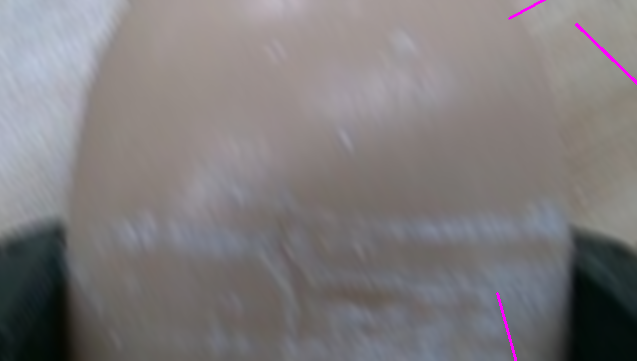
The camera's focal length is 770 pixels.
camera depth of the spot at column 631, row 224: 11 cm.
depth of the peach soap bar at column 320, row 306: 7 cm.
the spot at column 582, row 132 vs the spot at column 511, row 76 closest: The spot at column 511, row 76.
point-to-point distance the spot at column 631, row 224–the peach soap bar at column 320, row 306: 6 cm.
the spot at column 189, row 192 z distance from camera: 7 cm.
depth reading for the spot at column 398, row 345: 7 cm.
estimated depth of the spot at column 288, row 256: 7 cm.
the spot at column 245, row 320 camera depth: 7 cm.
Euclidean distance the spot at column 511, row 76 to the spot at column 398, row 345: 3 cm.
